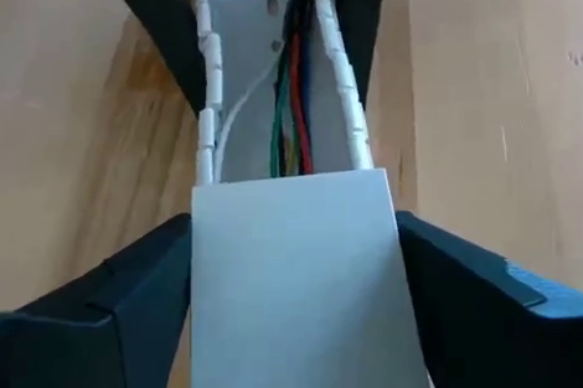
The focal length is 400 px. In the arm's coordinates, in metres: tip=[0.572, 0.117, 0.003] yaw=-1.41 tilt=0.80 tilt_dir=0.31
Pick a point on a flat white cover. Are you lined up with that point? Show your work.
Flat white cover: pixel (292, 267)
Going straight down, the gripper lands at: (303, 233)
Error right in the picture ~ -0.001 m
Error up in the picture ~ -0.013 m
Picture right, in the arm's axes = (cos(yaw), sin(yaw)) = (cos(-1.41), sin(-1.41)) = (0.160, -0.987)
Picture up, in the arm's axes = (-sin(yaw), cos(yaw)) = (0.987, 0.160)
Move = error right * picture right + error up * picture up = -0.001 * (0.160, -0.987) + (-0.013) * (0.987, 0.160) = (-0.013, -0.001) m
Goal = tip + move = (0.572, 0.117) + (-0.013, -0.001) = (0.559, 0.116) m
Distance to move = sqrt((-0.013)**2 + (-0.001)**2) = 0.013 m
Lined up (within 0.02 m)? 0.013 < 0.02, so yes
